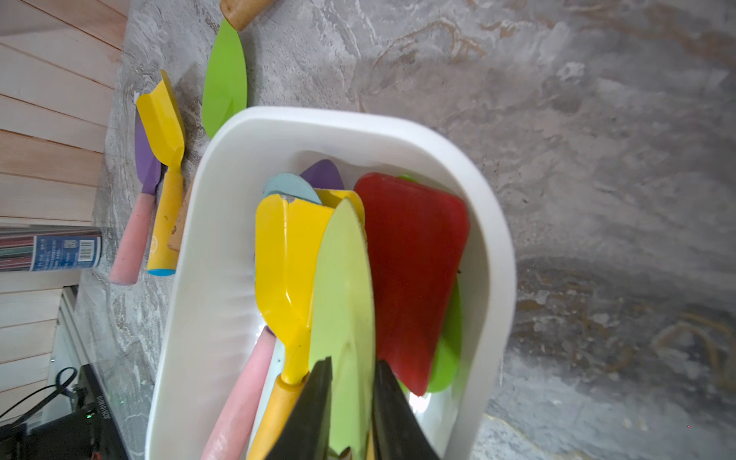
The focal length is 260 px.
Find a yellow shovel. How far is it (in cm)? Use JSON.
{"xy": [162, 120], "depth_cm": 28.9}
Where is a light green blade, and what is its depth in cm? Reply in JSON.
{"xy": [226, 80], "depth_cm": 23.7}
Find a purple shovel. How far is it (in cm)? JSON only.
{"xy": [128, 257], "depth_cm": 29.4}
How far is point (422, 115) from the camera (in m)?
0.147
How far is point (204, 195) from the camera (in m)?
0.151
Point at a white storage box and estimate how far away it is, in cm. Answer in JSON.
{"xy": [269, 141], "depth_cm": 14.2}
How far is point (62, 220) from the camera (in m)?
0.493
